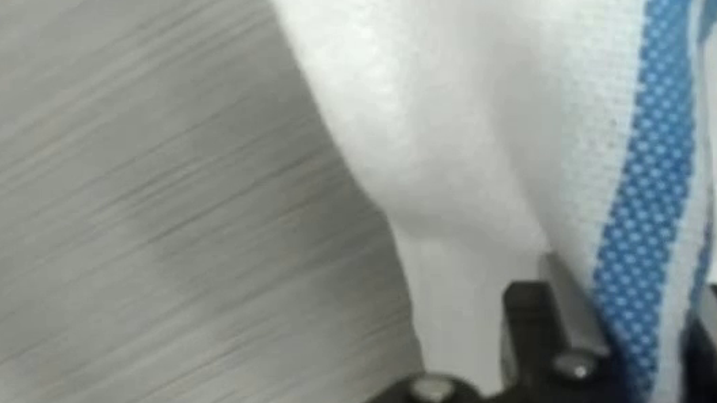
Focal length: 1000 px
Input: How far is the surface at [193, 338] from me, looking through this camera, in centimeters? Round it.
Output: The camera is 26 centimeters from the surface at [193, 338].
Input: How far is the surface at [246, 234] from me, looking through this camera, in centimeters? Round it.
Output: The camera is 25 centimeters from the surface at [246, 234].
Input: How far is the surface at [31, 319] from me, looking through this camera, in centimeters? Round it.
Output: The camera is 26 centimeters from the surface at [31, 319].
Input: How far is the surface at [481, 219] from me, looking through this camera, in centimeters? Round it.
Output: The camera is 16 centimeters from the surface at [481, 219].
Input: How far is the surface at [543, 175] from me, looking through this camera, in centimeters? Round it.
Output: The camera is 15 centimeters from the surface at [543, 175].
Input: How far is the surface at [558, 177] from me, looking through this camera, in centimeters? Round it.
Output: The camera is 15 centimeters from the surface at [558, 177].
